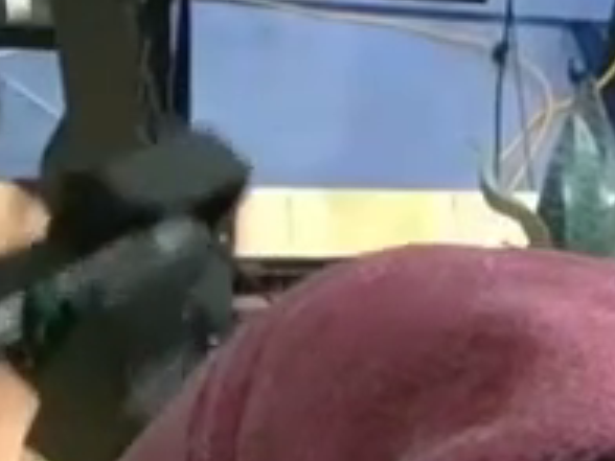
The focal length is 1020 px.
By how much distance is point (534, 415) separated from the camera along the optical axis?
7.4cm

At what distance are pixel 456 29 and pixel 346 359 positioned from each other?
124.47 inches

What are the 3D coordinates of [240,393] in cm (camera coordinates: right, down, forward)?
(-0.6, 1.7, 11.3)

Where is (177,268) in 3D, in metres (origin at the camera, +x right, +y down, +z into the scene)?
(-0.028, 0.008, 0.241)

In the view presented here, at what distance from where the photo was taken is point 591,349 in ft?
0.280

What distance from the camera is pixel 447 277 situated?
10.0cm

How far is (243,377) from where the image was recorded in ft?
0.372

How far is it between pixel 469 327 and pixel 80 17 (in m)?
0.483

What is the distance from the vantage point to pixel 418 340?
0.312 ft

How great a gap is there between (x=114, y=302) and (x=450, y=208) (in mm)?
656

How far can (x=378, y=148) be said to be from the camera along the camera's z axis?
2.595 meters

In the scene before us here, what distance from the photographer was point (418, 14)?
3222 mm

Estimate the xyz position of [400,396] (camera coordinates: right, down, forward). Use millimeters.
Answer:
(9, 15, 94)

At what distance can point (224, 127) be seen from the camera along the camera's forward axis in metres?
2.624

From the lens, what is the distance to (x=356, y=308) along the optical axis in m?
0.103
